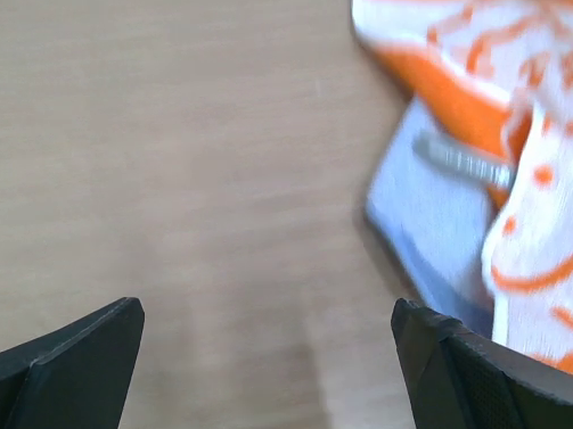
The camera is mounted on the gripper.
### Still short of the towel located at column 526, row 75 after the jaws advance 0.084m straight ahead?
Yes.

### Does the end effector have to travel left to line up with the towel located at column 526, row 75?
No.

